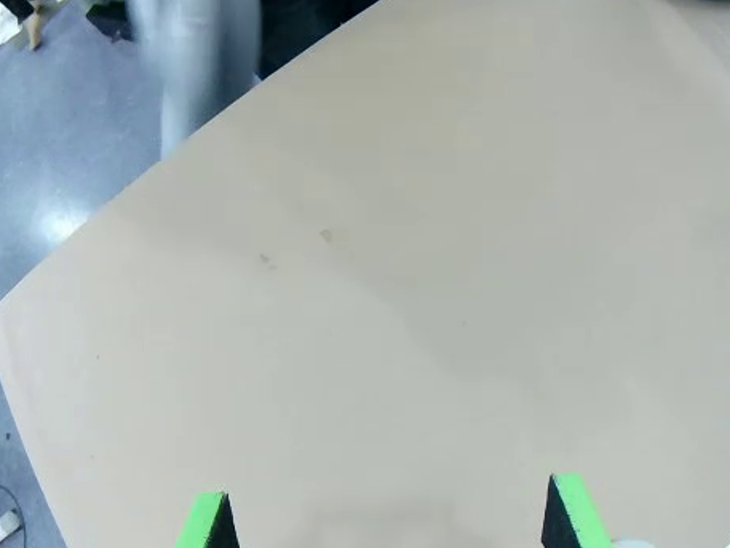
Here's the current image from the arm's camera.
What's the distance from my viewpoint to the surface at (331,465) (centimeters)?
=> Estimated at 42.9 cm.
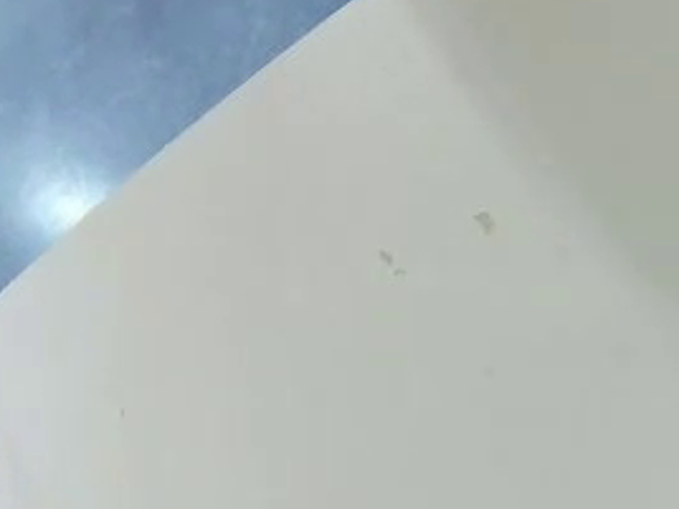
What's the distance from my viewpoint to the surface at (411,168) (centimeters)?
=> Estimated at 51.5 cm.
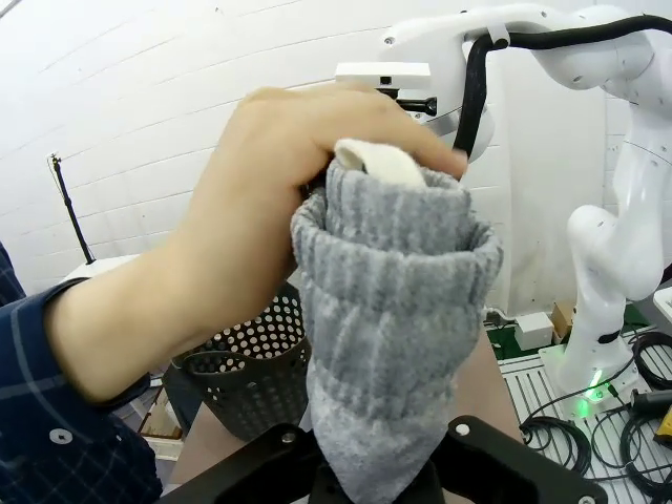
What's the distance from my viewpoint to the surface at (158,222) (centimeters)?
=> Estimated at 180.5 cm.
